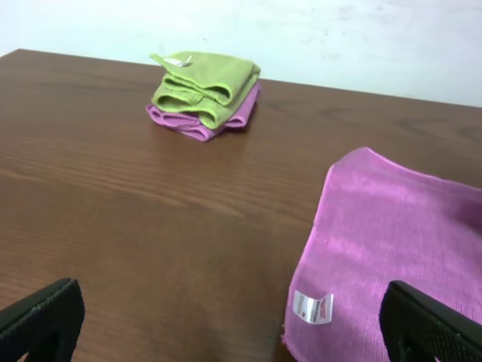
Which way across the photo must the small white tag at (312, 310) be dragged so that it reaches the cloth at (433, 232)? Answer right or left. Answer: Right.
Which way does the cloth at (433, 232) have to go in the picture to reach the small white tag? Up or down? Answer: Down.
